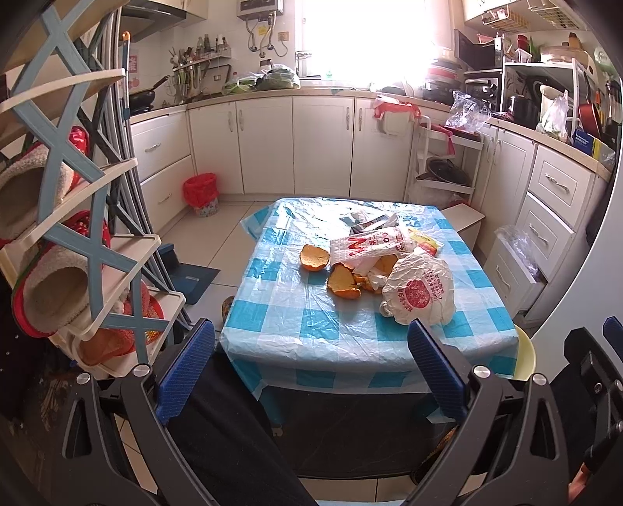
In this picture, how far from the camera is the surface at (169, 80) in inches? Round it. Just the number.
55
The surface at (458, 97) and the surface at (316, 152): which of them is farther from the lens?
surface at (316, 152)
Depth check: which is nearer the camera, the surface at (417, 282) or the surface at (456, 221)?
surface at (417, 282)
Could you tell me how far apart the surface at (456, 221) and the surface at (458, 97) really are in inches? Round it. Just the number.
28
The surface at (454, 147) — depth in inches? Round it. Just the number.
46
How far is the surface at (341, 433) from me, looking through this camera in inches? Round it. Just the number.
21
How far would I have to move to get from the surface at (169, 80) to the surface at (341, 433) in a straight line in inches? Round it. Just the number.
99
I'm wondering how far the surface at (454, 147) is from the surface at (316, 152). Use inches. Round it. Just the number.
35
